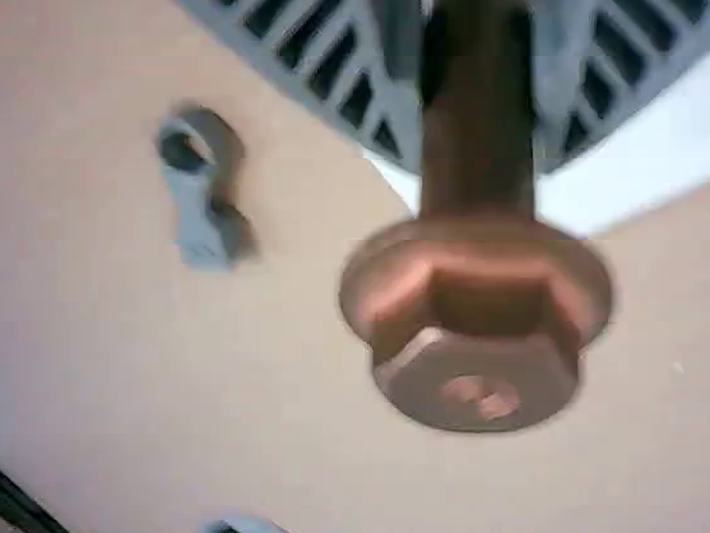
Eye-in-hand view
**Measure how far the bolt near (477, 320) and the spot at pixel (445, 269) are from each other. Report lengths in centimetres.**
Roughly 0.7 cm.

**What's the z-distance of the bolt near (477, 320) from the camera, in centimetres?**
Roughly 6.3 cm.

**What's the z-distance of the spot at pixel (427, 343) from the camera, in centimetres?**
Roughly 6.2 cm.

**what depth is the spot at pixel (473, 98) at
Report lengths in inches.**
Roughly 3.1 in.

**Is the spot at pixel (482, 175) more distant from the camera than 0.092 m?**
No.

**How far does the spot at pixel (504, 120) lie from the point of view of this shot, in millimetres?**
Roughly 77 mm.

